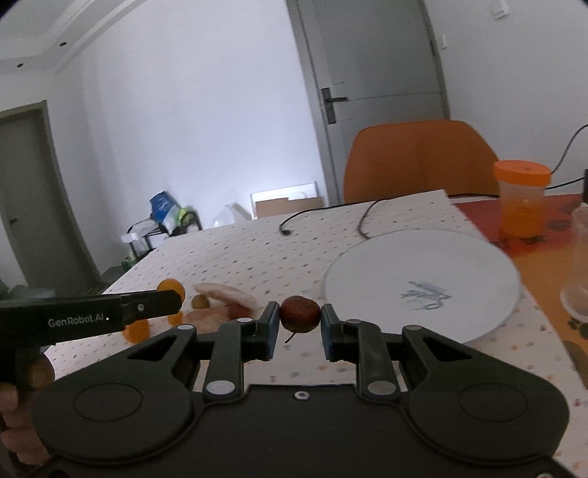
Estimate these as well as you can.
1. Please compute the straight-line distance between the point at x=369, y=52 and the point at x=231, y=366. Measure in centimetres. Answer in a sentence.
A straight line from the point at x=369, y=52 to the point at x=231, y=366 would be 182.4 centimeters long.
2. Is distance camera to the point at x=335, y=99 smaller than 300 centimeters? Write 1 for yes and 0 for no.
1
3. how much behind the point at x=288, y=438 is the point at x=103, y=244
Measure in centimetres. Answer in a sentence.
The front-to-back separation from the point at x=288, y=438 back to the point at x=103, y=244 is 222.5 centimeters.
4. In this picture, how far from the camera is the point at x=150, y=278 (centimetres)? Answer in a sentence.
The z-distance from the camera to the point at x=150, y=278 is 47.5 centimeters.
